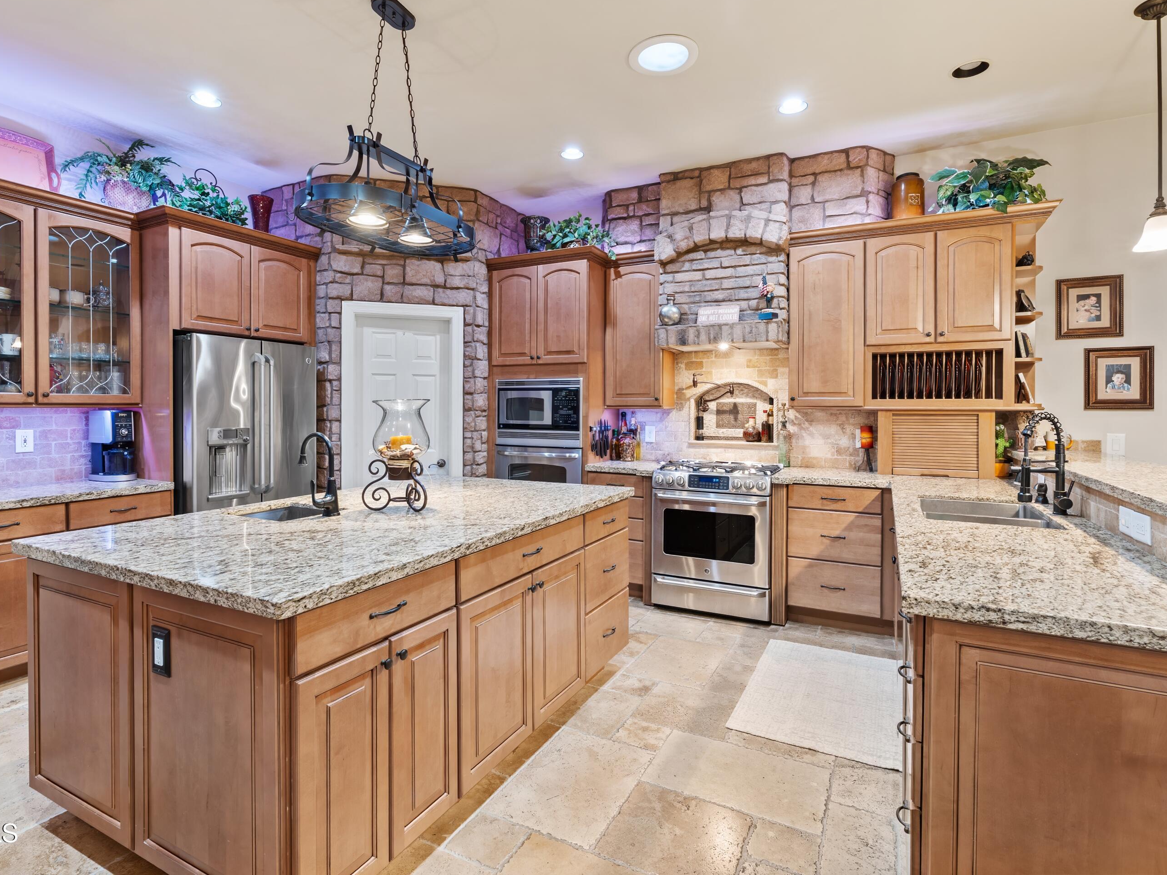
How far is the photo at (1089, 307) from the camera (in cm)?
368.8
